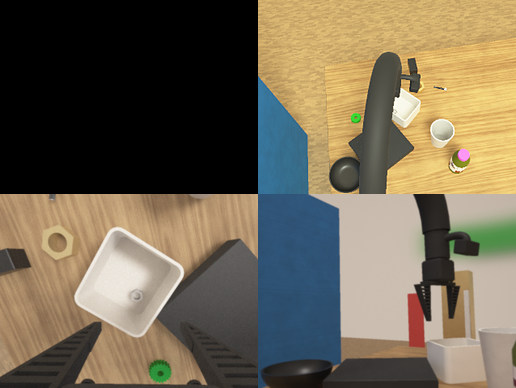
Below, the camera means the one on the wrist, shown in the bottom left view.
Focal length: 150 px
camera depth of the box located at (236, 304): 176 mm.
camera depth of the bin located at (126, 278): 207 mm.
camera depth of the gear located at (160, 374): 239 mm.
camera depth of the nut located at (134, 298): 208 mm.
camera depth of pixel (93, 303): 182 mm.
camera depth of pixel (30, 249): 213 mm.
